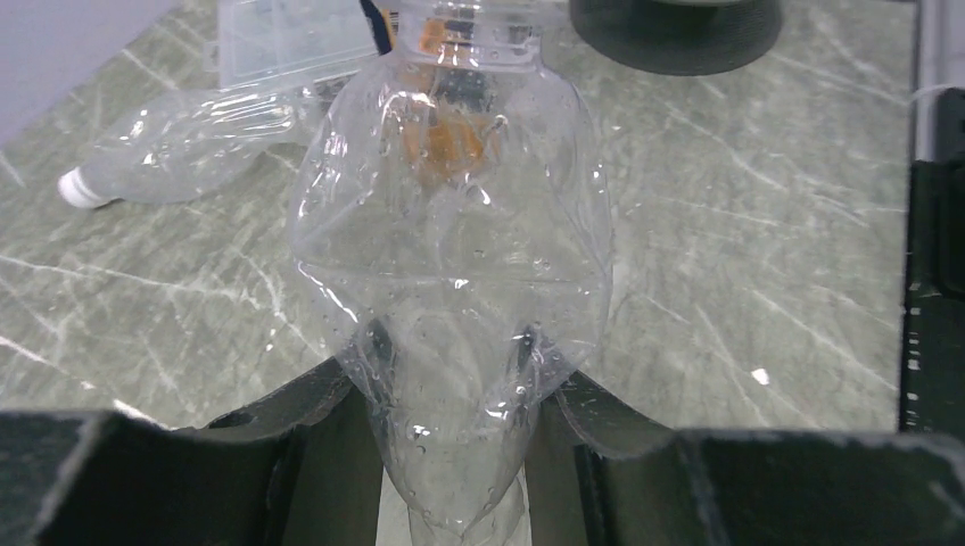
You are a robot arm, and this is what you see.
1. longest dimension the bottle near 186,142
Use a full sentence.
Measured along its longest side, the bottle near 186,142 is about 194 mm.
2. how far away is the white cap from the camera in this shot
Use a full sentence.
The image puts the white cap at a depth of 369 mm.
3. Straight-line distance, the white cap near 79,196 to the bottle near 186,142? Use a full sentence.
Measured point to point, the white cap near 79,196 and the bottle near 186,142 are 86 mm apart.
